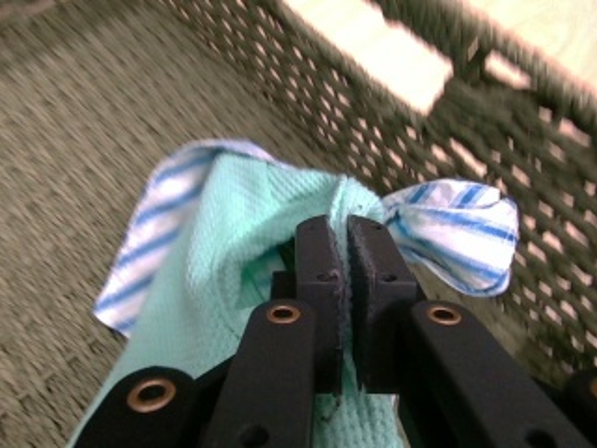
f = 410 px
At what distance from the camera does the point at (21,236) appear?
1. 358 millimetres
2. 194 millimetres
2

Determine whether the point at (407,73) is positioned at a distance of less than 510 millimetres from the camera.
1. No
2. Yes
2

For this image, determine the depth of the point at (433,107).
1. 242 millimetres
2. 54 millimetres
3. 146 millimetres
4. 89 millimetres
3

